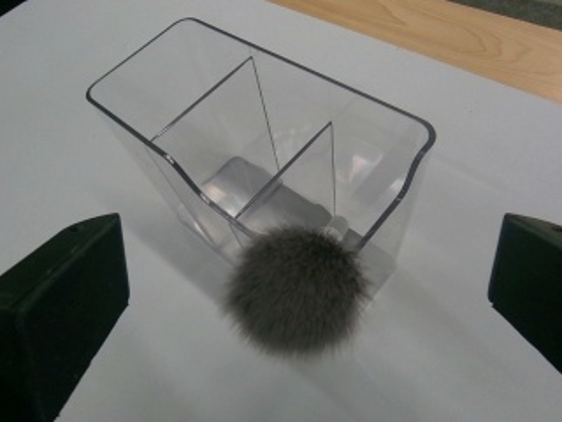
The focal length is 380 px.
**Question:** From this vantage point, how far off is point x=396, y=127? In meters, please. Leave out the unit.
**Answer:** 0.135

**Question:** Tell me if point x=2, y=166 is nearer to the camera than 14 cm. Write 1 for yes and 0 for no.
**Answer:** 0

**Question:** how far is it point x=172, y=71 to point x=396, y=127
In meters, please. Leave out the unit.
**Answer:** 0.110

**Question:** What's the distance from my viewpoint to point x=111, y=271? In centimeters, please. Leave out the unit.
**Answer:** 8.5

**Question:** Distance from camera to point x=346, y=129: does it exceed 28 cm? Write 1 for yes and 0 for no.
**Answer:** 0

